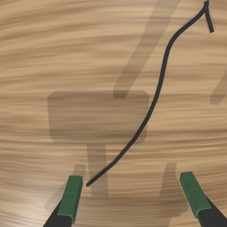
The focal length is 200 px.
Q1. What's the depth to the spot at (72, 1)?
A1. Roughly 0.135 m.

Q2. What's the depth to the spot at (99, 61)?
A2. Roughly 0.150 m.

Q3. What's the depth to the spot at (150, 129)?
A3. Roughly 0.166 m.

